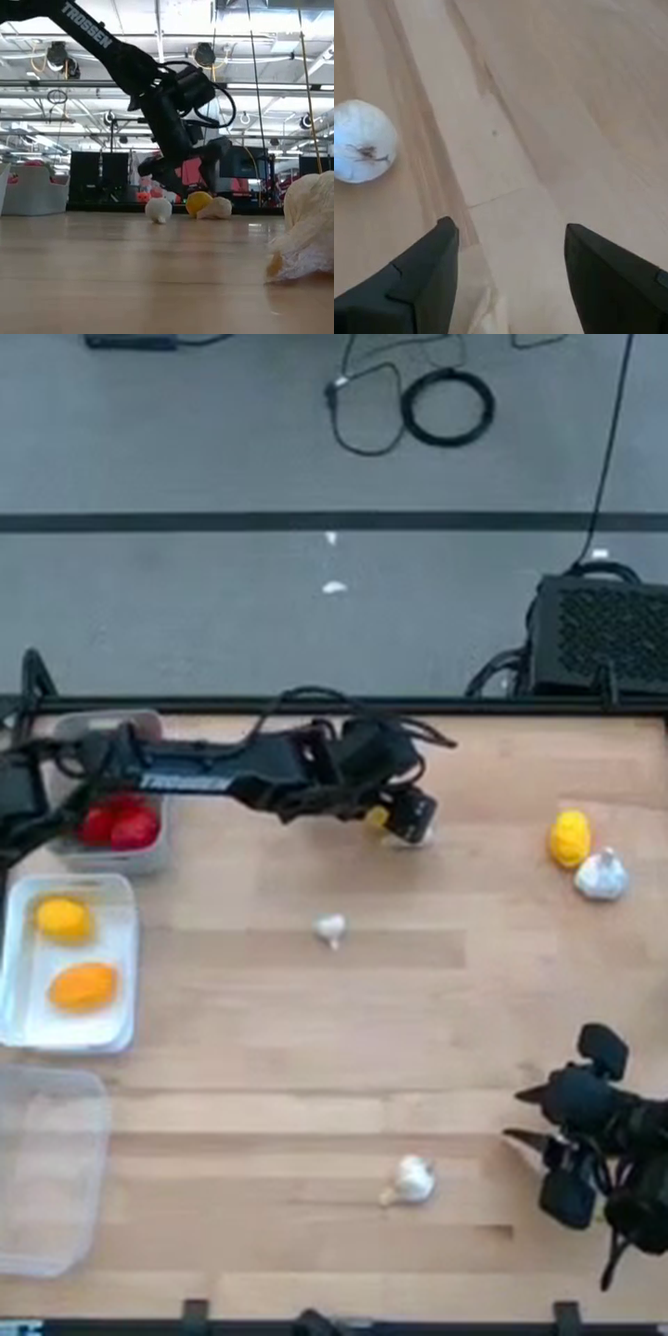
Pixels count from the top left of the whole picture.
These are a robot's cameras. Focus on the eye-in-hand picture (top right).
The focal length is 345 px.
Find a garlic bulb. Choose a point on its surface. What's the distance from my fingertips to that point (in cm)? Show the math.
Where the fingertips would meet: at (516, 233), depth ≈ 10.9 cm
Garlic bulb: at (355, 140), depth ≈ 18.0 cm
Forward = object depth - fingertip depth = 18.0 - 10.9 = 7.1 cm
Right of the fingertips ≈ -7.7 cm
Down from the fingertips ≈ -3.7 cm
Straight-line distance = √(forward² + right² + down²) = √(7.1² + (-7.7)² + (-3.7)²) = 11.1 cm
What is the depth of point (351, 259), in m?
0.19
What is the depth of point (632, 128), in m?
0.21
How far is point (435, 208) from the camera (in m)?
0.20
